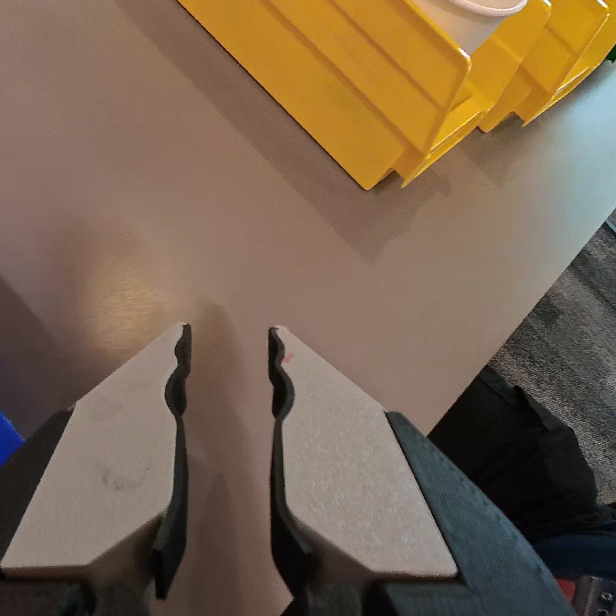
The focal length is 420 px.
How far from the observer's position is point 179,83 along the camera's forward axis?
0.995 ft

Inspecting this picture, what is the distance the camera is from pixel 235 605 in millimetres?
173

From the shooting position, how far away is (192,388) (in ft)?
0.690

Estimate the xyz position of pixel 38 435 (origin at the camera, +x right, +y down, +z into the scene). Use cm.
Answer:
(-5.6, 2.6, 7.5)

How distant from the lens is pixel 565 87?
0.408 meters

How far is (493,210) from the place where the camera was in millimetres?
382

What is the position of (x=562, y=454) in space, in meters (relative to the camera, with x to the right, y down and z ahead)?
(0.265, 0.165, 0.494)

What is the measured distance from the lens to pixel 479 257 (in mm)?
350

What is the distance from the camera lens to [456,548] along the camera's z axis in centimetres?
6.7

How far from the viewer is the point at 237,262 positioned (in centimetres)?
25.8

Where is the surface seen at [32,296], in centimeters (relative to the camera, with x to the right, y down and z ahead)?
(-14.2, -0.6, 19.5)

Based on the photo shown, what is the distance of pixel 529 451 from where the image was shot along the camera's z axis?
1.579ft
